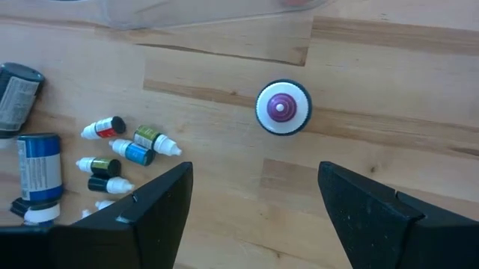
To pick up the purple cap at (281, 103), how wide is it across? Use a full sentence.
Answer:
From the image, the width of the purple cap at (281, 103) is estimated at 0.6in.
